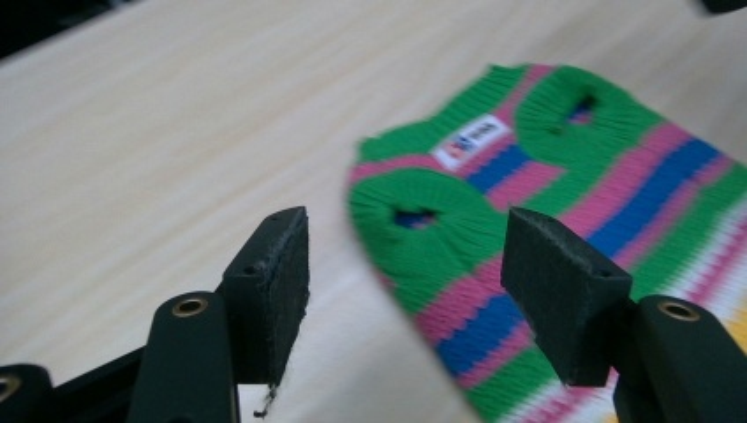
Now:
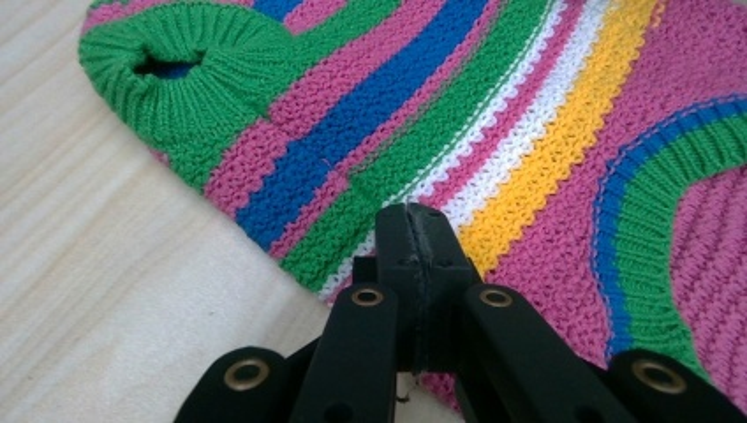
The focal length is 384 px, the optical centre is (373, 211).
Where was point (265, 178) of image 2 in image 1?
[467, 322]
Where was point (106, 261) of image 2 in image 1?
[338, 351]
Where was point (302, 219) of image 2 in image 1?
[487, 361]
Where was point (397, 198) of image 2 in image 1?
hidden
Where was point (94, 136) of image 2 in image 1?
[342, 253]
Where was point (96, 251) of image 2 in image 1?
[332, 340]
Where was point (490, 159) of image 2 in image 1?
hidden
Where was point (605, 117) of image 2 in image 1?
out of view
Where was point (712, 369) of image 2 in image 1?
out of view
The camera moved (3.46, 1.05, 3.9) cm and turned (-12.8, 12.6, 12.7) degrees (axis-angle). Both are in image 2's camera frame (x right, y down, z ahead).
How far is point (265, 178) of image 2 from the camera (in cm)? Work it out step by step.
Match in image 1: (467, 322)
Lens distortion: small
Corrected for the turn = (467, 322) rotated by (12.8, -12.6, -12.7) degrees = (391, 219)
Disparity in x = 391 - 265 = 126 px
Pixels from centre = 391 - 373 = 18 px
Depth = (focal length * move right - pixels from centre * move ahead) / disparity = (384 * 3.46 - 18 * 3.9) / 126 = (1328.64 - 70.2) / 126 = 1258.44 / 126 = 10.0 cm
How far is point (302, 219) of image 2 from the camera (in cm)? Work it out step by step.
Match in image 1: (487, 361)
Lens distortion: small
Corrected for the turn = (487, 361) rotated by (12.8, -12.6, -12.7) degrees = (414, 248)
Disparity in x = 414 - 302 = 112 px
Pixels from centre = 414 - 373 = 41 px
Depth = (focal length * move right - pixels from centre * move ahead) / disparity = (384 * 3.46 - 41 * 3.9) / 112 = (1328.64 - 159.9) / 112 = 1168.74 / 112 = 10.4 cm
